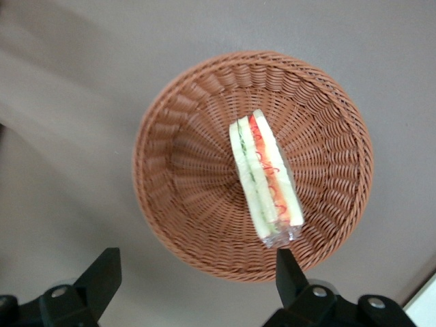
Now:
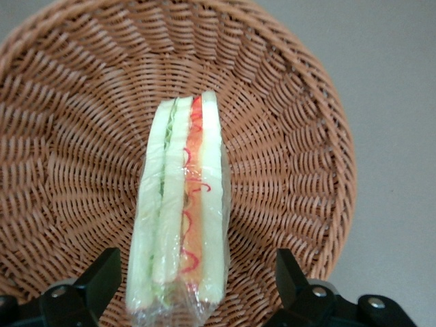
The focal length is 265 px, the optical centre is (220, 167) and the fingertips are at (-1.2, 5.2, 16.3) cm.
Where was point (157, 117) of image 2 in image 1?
[232, 136]
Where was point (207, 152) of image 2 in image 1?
[269, 150]
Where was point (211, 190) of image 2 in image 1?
[280, 170]
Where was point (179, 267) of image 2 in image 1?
[278, 213]
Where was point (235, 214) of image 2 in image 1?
[297, 178]
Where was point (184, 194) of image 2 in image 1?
[266, 177]
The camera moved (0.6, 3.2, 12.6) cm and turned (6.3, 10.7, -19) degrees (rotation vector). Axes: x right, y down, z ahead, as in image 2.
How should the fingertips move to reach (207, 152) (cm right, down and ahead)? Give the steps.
In image 1: (269, 150)
Lens distortion: small
Corrected for the turn = (269, 150) rotated by (-6.3, -10.7, 19) degrees = (218, 187)
Shift in y = 187 - 152 = 35 px
Pixels from centre = 187 - 167 = 20 px
Depth = (focal length * move down - pixels from centre * move ahead) / shift = (265 * 3.2 - 20 * 12.6) / 35 = (848 - 252) / 35 = 596 / 35 = 17.0 cm
Right of the camera = (x - centre x) * depth / focal length = (207 - 220) * 17.0 / 265 = -0.8 cm
Down from the camera = (y - centre y) * depth / focal length = (152 - 167) * 17.0 / 265 = -1.0 cm
Offset = (right, down, depth) - fingertips = (-0.8, -1.0, 17.0) - (-1.2, 5.2, 16.3) = (0.4, -6.2, 0.7) cm
If I closed now, would that point be between the fingertips? no
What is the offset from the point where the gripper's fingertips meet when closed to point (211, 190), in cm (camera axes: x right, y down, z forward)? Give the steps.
In image 1: (280, 170)
Lens distortion: small
Corrected for the turn = (280, 170) rotated by (-6.3, -10.7, 19) degrees = (222, 210)
Shift in y = 210 - 190 = 20 px
Pixels from centre = 210 - 167 = 43 px
Depth = (focal length * move down - pixels from centre * move ahead) / shift = (265 * 3.2 - 43 * 12.6) / 20 = (848 - 541.8) / 20 = 306.2 / 20 = 15.3 cm
Right of the camera = (x - centre x) * depth / focal length = (211 - 220) * 15.3 / 265 = -0.5 cm
Down from the camera = (y - centre y) * depth / focal length = (190 - 167) * 15.3 / 265 = 1.3 cm
Offset = (right, down, depth) - fingertips = (-0.5, 1.3, 15.3) - (-1.2, 5.2, 16.3) = (0.7, -3.9, -1.0) cm
If I closed now, would that point be between the fingertips? no
